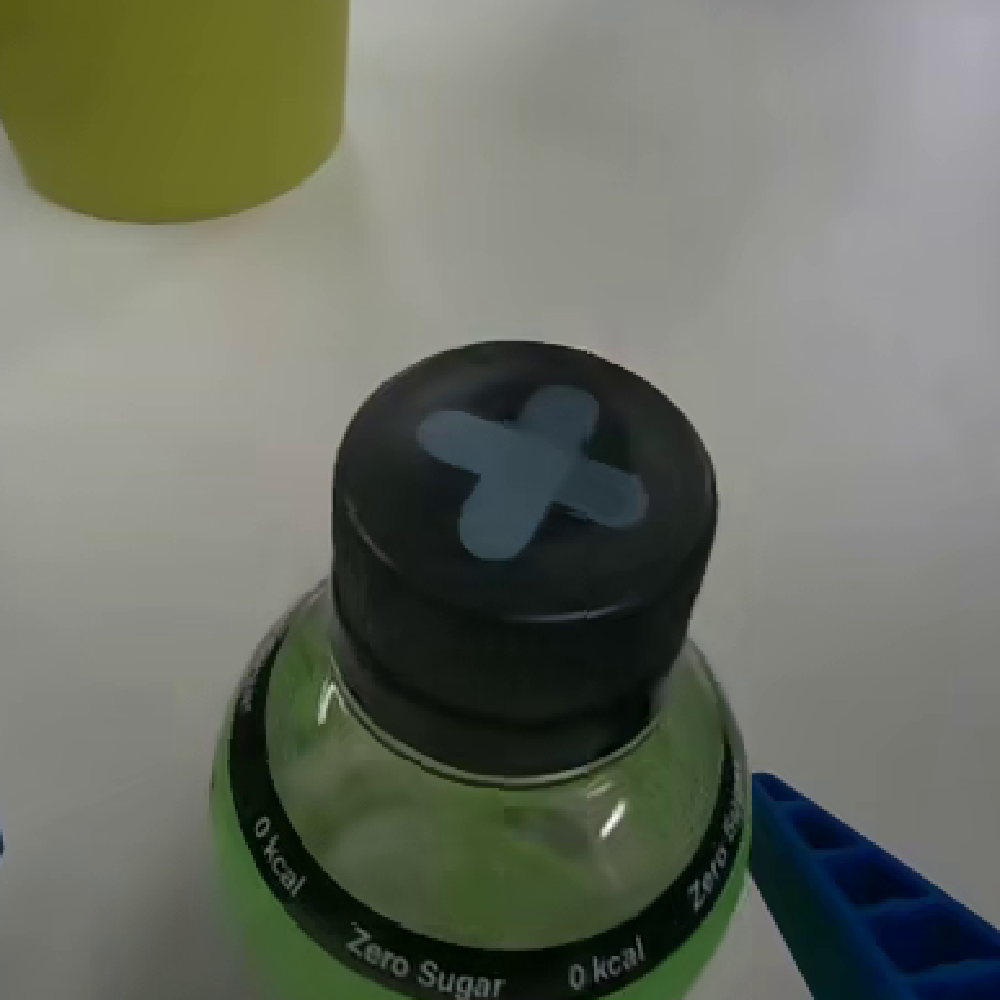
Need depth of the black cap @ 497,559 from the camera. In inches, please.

2.8 in from the camera.

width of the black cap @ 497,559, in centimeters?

About 2.8 cm.

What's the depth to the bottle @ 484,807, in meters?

That's 0.090 m.

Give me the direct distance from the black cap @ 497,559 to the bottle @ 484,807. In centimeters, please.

Roughly 2.9 cm in a straight line.

